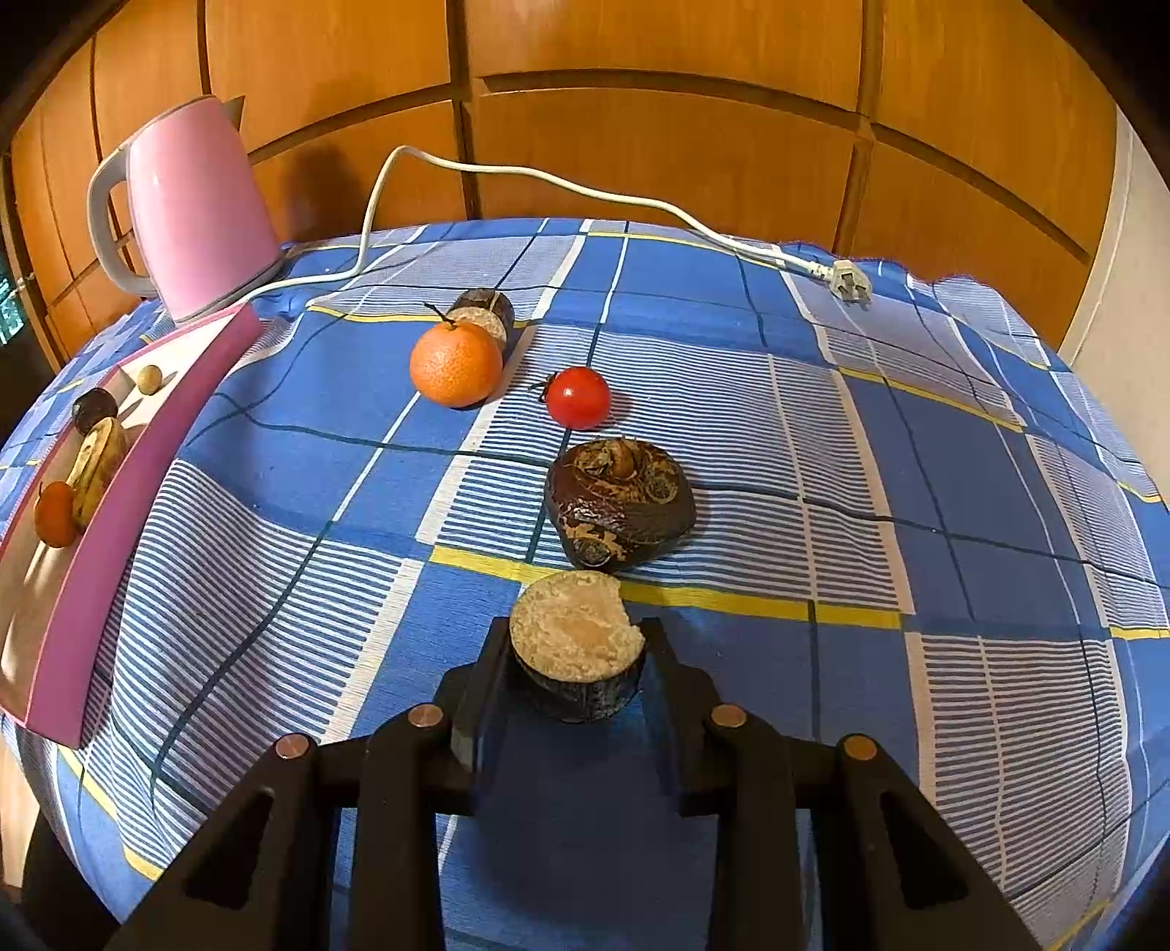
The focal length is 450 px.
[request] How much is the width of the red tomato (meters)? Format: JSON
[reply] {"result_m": 0.025}
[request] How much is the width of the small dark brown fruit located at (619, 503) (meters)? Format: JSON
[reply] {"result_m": 0.044}
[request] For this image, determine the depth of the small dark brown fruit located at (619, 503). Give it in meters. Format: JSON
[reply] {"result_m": 0.129}
